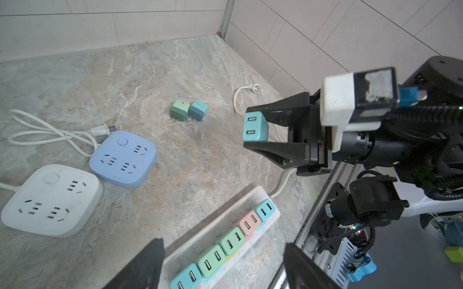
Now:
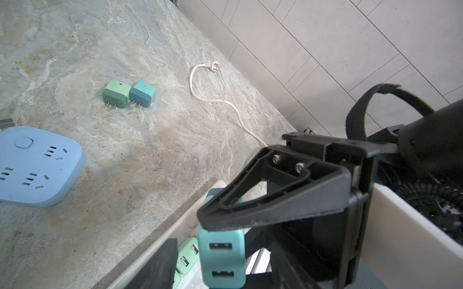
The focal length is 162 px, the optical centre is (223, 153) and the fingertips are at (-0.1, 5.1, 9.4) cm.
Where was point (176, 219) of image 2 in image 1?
[219, 214]
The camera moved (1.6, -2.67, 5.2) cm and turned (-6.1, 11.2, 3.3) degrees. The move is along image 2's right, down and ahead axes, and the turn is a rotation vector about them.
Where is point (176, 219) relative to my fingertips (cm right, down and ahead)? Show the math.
Same point in image 1: (219, 214)
Lens distortion: small
Corrected for the turn = (219, 214) rotated by (6.1, -11.2, -3.3) degrees = (190, 197)
Shift in y = 197 - 219 = -22 px
Pixels from centre = 197 - 153 = 44 px
Depth = (focal length · move down - pixels from centre · move ahead) / shift = (162 · (-2.67) - 44 · 5.2) / (-22) = (-432.54 - 228.8) / (-22) = -661.34 / (-22) = 30.1 cm
Right of the camera ≈ -8.8 cm
Down from the camera ≈ 11.5 cm
Offset = (right, down, depth) - fingertips = (-8.8, 11.5, 30.1) - (-0.1, 5.1, 9.4) = (-8.7, 6.4, 20.7) cm
Between the fingers? no
